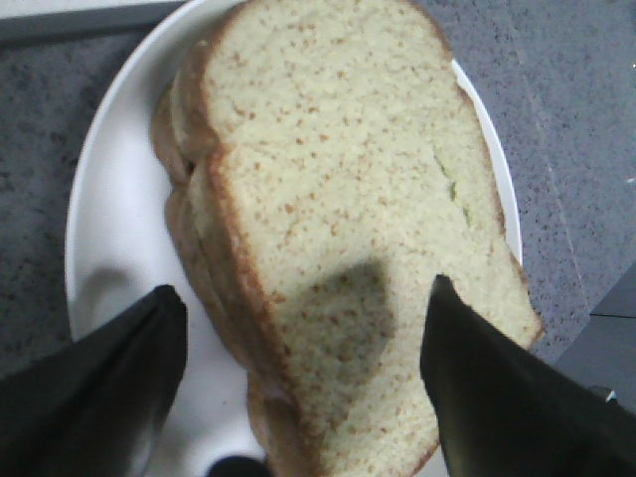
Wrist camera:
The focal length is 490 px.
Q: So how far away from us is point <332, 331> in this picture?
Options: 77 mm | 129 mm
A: 129 mm
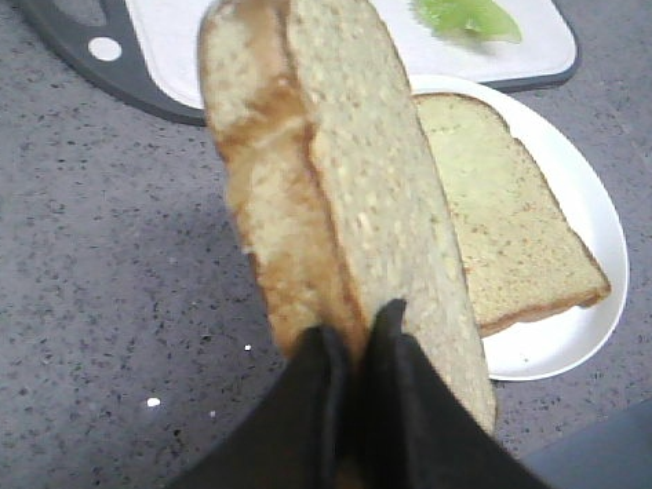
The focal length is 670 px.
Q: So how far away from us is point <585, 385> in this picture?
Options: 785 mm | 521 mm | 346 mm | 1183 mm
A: 346 mm
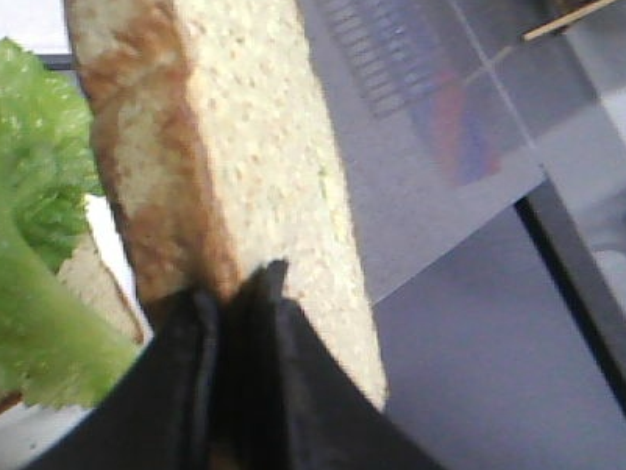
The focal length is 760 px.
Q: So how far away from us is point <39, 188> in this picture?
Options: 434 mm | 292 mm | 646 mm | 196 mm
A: 292 mm
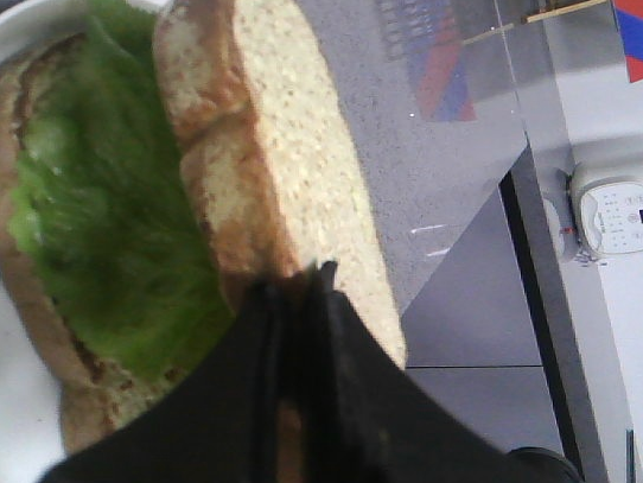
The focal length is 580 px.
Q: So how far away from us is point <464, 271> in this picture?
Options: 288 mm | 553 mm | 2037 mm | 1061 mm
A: 1061 mm
